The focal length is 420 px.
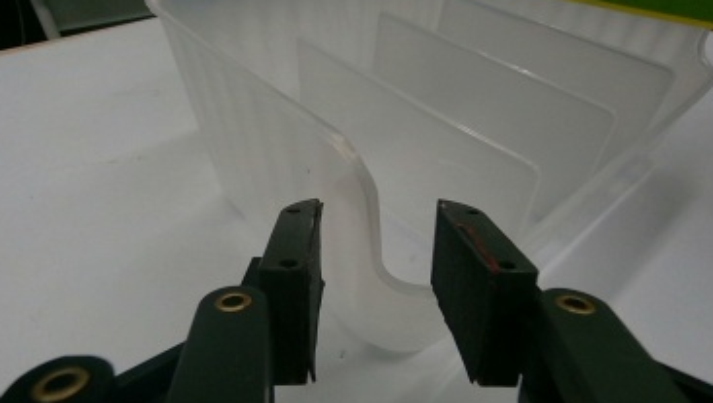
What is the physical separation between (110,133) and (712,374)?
0.985ft

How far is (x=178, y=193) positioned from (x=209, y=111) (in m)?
0.061

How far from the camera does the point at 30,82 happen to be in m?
0.274

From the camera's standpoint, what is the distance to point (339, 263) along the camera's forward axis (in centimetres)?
12.1

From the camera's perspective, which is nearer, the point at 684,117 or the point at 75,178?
the point at 75,178

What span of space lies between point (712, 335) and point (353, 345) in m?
0.140

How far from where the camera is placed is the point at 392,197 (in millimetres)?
206

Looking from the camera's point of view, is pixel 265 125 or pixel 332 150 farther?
pixel 265 125

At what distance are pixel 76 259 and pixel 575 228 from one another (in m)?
0.226

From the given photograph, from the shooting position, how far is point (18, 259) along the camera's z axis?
170mm

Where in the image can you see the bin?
[470,115]

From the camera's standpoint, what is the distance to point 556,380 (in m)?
0.062

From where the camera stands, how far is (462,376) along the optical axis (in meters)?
0.148

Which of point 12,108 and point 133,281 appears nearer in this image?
point 133,281

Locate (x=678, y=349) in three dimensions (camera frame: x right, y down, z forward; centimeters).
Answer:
(12.2, 5.6, 16.3)

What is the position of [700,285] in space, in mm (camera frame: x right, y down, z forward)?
(148, 36, 187)

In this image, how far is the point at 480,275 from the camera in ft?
0.253

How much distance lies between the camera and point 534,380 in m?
0.070
